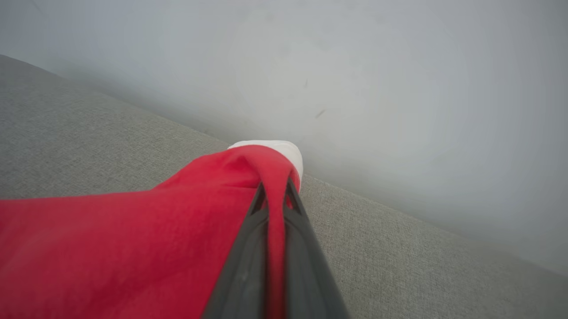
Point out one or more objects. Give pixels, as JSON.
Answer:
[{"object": "wall", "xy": [355, 67]}]

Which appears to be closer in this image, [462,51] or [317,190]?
[317,190]

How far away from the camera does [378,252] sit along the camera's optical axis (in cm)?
14.6

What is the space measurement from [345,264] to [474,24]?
238 mm

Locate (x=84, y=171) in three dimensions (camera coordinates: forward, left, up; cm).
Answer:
(14.4, 13.8, 0.4)

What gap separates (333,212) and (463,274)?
0.333 feet

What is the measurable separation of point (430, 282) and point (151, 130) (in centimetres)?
23.4

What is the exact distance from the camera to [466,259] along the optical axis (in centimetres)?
16.0

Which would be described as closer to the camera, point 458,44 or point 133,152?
point 133,152

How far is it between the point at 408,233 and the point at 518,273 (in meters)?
0.10

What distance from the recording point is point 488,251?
0.560 feet

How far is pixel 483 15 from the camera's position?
0.18m

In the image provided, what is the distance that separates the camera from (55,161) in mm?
139

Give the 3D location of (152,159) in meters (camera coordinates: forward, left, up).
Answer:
(0.155, 0.096, 0.013)

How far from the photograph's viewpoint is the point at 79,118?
165 millimetres

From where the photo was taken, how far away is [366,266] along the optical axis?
0.14 metres

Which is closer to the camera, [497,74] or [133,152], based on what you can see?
[133,152]

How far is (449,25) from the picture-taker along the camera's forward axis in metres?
0.19
